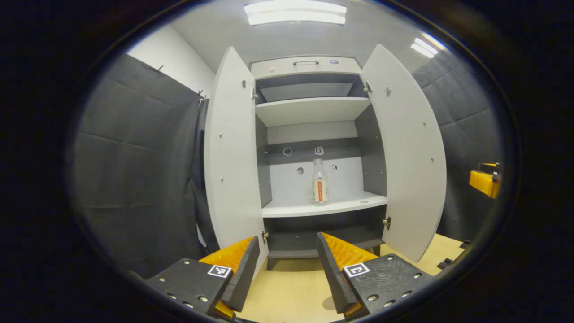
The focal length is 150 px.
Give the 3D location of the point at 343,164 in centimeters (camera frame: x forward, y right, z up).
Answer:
(76.9, 32.3, -0.3)

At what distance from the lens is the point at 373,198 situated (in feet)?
1.641

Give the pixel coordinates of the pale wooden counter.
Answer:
[287, 291]

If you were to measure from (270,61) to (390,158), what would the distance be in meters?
0.713

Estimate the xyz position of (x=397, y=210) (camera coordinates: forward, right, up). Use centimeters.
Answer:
(36.6, 38.6, -18.3)

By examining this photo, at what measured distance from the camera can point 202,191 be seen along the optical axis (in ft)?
3.155

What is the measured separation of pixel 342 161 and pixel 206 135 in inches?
27.98

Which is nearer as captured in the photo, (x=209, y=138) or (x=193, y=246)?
(x=209, y=138)

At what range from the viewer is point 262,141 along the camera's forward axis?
0.675m

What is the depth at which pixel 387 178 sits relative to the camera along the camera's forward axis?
446 mm

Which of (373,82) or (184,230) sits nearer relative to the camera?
(373,82)

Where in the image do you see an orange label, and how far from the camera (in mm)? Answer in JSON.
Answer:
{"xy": [319, 182], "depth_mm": 552}

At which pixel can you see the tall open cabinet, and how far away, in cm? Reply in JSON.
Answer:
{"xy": [309, 112], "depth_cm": 63.3}

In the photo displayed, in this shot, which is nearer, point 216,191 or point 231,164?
point 216,191

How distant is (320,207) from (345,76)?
67.1cm

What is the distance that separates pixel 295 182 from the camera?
0.790 m

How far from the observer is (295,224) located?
734 mm

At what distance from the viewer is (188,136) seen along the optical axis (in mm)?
952

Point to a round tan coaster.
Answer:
(331, 303)

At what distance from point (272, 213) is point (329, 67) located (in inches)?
29.52

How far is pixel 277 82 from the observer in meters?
0.574
